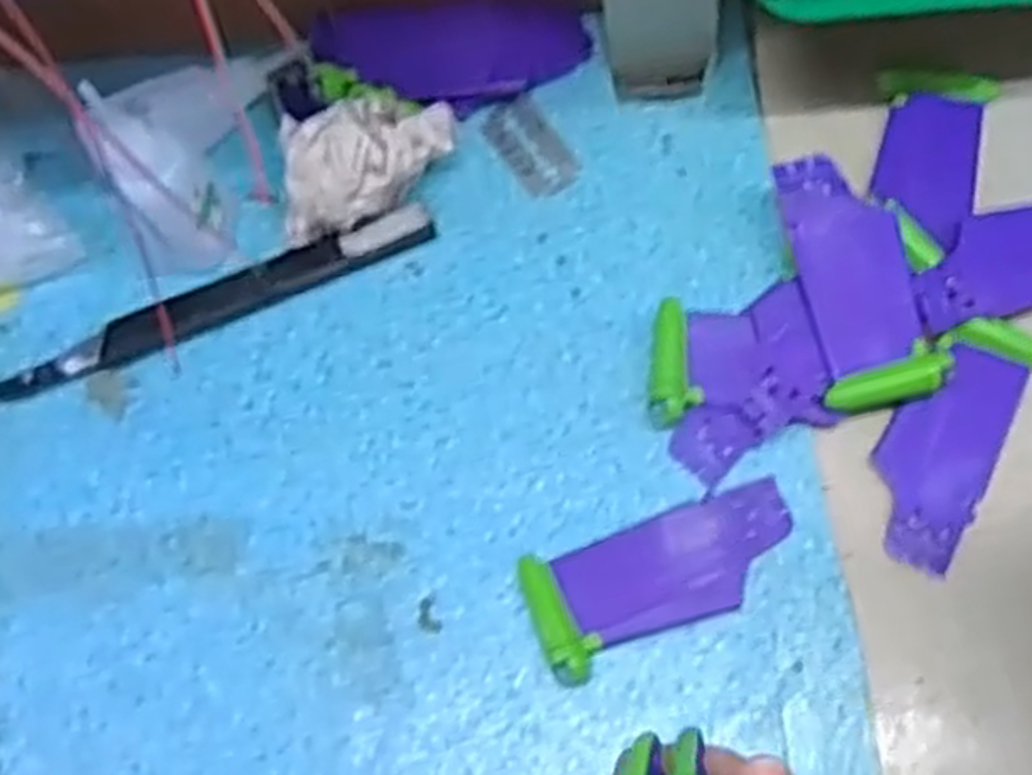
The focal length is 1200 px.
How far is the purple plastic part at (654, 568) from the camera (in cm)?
38.8
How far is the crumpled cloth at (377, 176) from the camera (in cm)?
42.2
